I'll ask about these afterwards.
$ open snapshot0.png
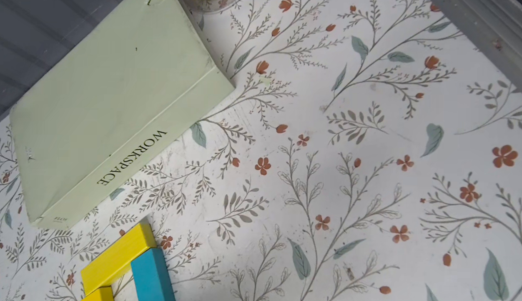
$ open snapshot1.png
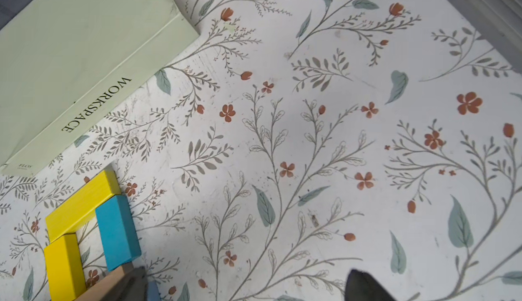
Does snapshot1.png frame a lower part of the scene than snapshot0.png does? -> Yes
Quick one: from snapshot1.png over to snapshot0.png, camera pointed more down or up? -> Up
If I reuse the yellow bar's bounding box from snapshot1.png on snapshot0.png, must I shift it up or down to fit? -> Down
